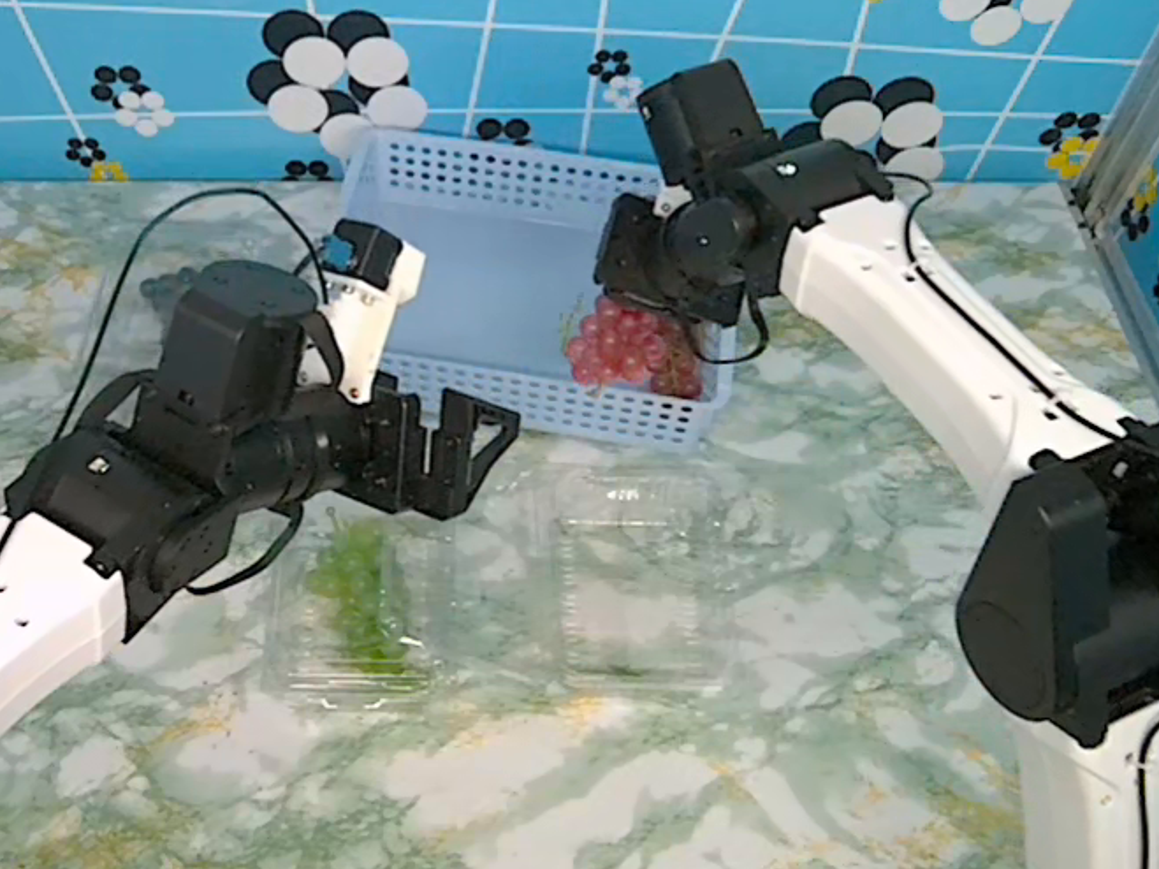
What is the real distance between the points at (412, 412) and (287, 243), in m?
0.553
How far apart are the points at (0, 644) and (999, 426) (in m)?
0.429
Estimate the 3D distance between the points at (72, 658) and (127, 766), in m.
0.403
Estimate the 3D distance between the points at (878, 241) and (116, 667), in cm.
60.2
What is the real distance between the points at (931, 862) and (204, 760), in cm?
48.7
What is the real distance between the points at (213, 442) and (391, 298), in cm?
14.8
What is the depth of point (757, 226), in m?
0.690
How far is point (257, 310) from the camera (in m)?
0.583
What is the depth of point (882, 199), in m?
0.673
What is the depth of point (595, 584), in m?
0.976
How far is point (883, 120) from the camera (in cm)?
120.9
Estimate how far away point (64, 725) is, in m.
0.906
